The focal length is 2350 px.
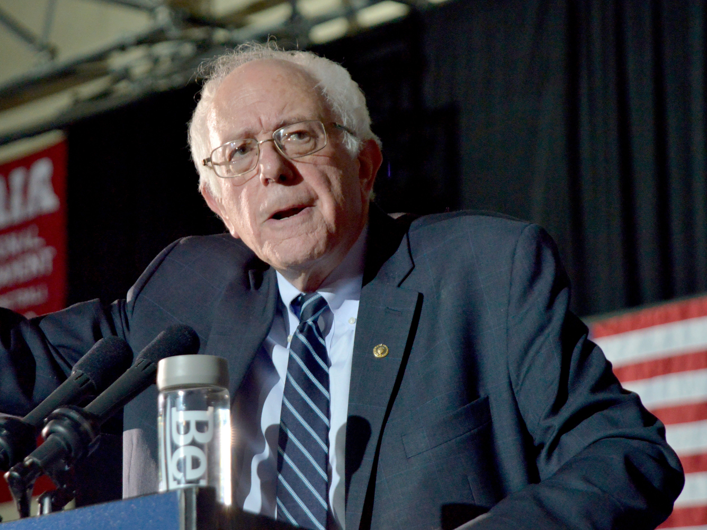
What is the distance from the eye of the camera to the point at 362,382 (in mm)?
3005

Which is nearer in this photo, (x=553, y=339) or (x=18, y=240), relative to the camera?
(x=553, y=339)

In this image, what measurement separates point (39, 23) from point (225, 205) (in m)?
11.4

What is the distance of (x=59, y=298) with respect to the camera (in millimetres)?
12834

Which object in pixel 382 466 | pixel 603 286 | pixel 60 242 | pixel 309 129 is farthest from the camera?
pixel 60 242

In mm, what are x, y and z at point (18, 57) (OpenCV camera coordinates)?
(-2203, -1366, 15410)

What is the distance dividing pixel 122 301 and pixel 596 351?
1.21 metres

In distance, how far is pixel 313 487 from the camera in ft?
9.73

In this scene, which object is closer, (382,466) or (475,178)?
(382,466)

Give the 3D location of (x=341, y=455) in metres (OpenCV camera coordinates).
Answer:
(-0.02, 0.25, 3.03)

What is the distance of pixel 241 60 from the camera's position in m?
3.94

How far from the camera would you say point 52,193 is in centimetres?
1326

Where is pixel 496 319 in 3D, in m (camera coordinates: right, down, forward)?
(0.19, 0.07, 3.11)

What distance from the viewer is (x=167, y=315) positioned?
3648mm

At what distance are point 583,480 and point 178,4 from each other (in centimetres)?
1152

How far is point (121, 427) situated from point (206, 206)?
897 cm

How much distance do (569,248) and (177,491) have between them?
7.66 meters

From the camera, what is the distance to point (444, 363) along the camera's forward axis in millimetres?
3052

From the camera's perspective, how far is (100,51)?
12.6 m

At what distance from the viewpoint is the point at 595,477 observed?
250cm

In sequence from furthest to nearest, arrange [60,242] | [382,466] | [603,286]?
[60,242]
[603,286]
[382,466]

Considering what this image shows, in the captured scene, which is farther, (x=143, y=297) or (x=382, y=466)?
(x=143, y=297)

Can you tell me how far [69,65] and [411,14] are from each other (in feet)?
9.77
